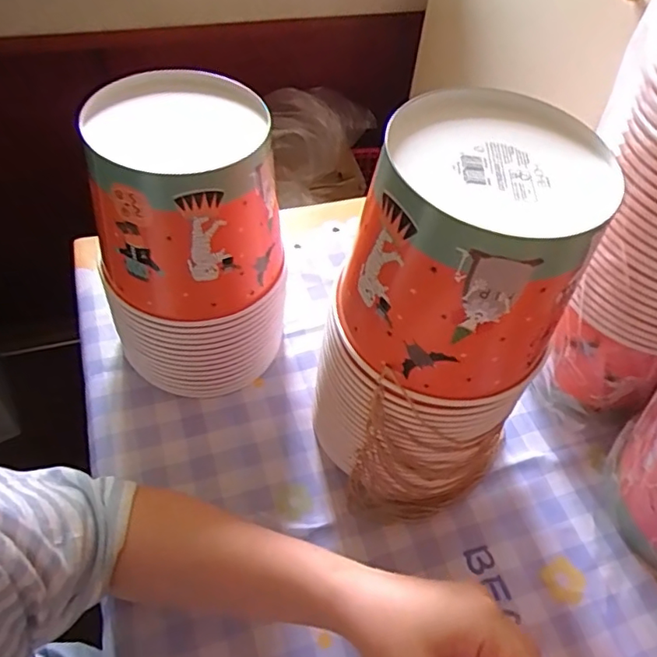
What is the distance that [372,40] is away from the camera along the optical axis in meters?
1.013

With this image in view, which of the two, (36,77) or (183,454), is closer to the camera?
(183,454)

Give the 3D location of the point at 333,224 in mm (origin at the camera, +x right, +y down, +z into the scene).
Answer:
(6, -129, 703)

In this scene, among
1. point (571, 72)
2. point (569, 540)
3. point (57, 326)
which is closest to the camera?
point (569, 540)

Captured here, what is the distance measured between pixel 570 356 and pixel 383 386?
216 mm

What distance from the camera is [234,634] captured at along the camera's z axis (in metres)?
0.423

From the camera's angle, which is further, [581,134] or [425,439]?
[425,439]

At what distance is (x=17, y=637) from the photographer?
0.318m

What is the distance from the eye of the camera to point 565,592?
1.514 feet

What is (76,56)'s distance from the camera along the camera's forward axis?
2.580 feet

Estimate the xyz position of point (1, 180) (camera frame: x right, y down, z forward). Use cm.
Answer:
(-54.0, -24.4, 93.5)

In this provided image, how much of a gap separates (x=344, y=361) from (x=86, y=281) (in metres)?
0.347

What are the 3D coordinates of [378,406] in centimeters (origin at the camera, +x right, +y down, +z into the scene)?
(3.5, 5.4, 39.0)

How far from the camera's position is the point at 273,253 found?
1.523 ft

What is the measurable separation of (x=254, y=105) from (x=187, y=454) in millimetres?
299

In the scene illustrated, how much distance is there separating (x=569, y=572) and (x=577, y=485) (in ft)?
0.271

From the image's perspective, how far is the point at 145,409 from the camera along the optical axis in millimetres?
528

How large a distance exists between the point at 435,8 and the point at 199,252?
0.973 m

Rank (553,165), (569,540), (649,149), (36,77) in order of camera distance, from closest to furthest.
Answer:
(553,165) → (649,149) → (569,540) → (36,77)

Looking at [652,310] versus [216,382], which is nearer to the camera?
[652,310]

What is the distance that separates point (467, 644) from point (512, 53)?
3.988 feet

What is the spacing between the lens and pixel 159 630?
1.387ft

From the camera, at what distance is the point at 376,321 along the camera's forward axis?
352 millimetres
